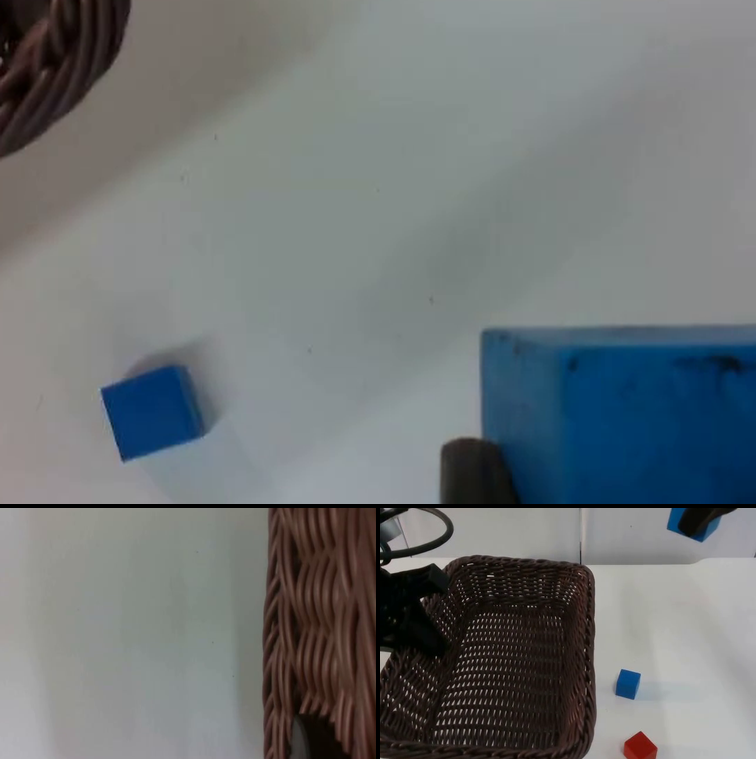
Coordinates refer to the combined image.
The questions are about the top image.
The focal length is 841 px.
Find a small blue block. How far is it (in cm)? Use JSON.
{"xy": [153, 413], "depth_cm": 31.1}
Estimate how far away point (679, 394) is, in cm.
8.3
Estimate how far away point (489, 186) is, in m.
0.35
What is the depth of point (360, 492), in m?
0.34
